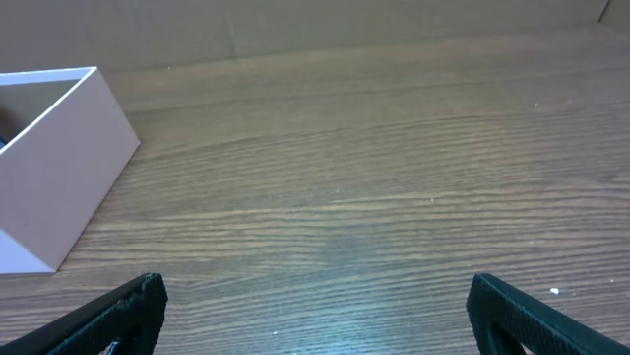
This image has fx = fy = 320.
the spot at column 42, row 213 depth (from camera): 0.265 m
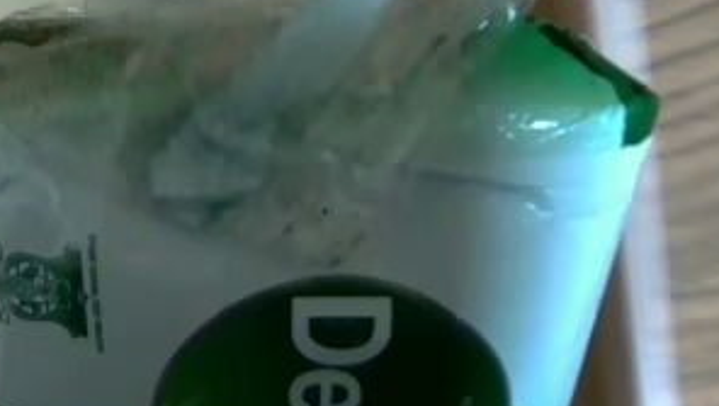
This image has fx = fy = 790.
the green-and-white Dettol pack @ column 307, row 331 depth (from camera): 0.061 m
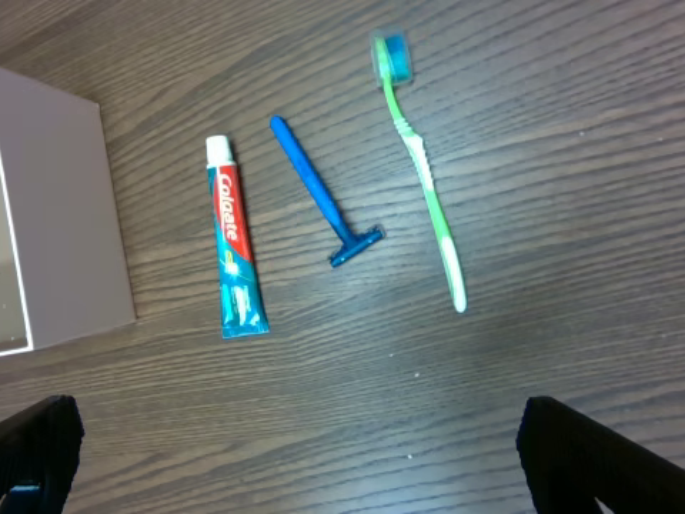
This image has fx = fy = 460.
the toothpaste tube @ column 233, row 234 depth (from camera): 0.327 m
